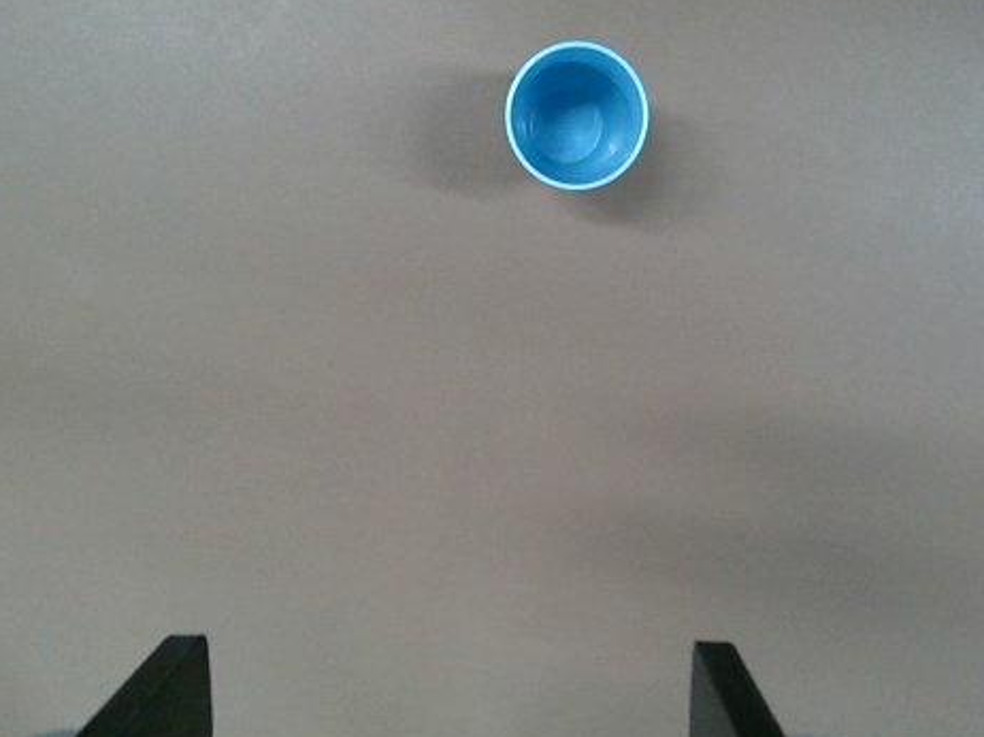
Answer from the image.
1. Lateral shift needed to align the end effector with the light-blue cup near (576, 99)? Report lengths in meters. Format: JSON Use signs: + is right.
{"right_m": 0.056}
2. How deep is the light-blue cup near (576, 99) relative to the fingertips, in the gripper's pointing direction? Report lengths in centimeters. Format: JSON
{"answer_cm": 39.7}
